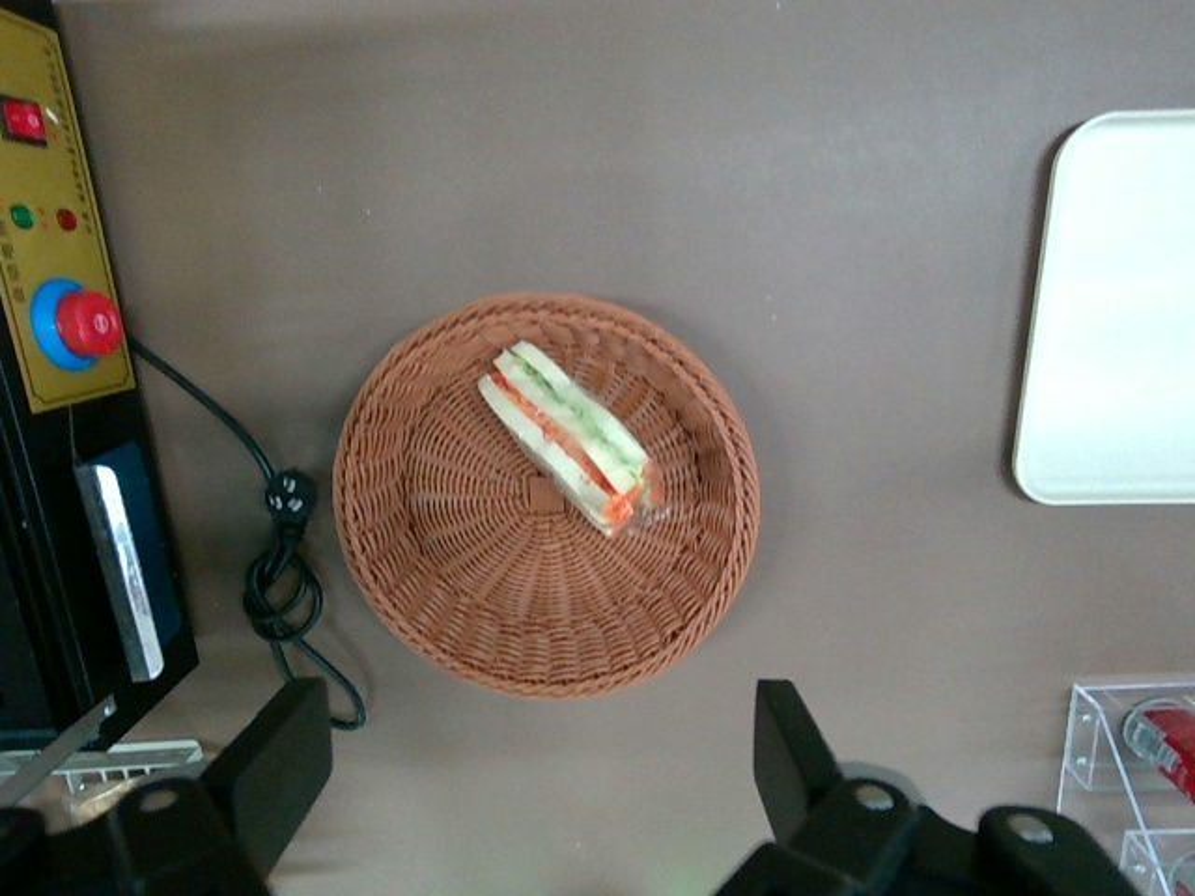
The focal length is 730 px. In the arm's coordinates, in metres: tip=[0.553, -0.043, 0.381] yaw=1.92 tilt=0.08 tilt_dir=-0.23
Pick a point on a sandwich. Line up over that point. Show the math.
Sandwich: at (570, 439)
Spot straight below the gripper: (599, 436)
Gap right in the picture ≈ -0.018 m
Gap up in the picture ≈ -0.003 m
Picture right, in the arm's axes = (cos(yaw), sin(yaw)) = (cos(1.92), sin(1.92)) = (-0.342, 0.940)
Picture up, in the arm's axes = (-sin(yaw), cos(yaw)) = (-0.940, -0.342)
Move = gap right · picture right + gap up · picture up = -0.018 · (-0.342, 0.940) + (-0.003) · (-0.940, -0.342) = (0.009, -0.016) m
Target = tip + move = (0.553, -0.043) + (0.009, -0.016) = (0.562, -0.059) m
Distance to move = √(0.009² + (-0.016)²) = 0.018 m
Lined up before moving (within 0.02 m)? 0.018 < 0.02, so yes
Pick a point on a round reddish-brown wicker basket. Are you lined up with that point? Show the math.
Round reddish-brown wicker basket: at (393, 559)
Spot straight below the gripper: (599, 436)
Gap right in the picture ≈ -0.158 m
Gap up in the picture ≈ -0.105 m
Picture right, in the arm's axes = (cos(yaw), sin(yaw)) = (cos(1.92), sin(1.92)) = (-0.342, 0.940)
Picture up, in the arm's axes = (-sin(yaw), cos(yaw)) = (-0.940, -0.342)
Move = gap right · picture right + gap up · picture up = -0.158 · (-0.342, 0.940) + (-0.105) · (-0.940, -0.342) = (0.153, -0.113) m
Target = tip + move = (0.553, -0.043) + (0.153, -0.113) = (0.706, -0.156) m
Distance to move = √(0.153² + (-0.113)²) = 0.190 m
Lined up (within 0.02 m)? 0.190 ≥ 0.02, so no
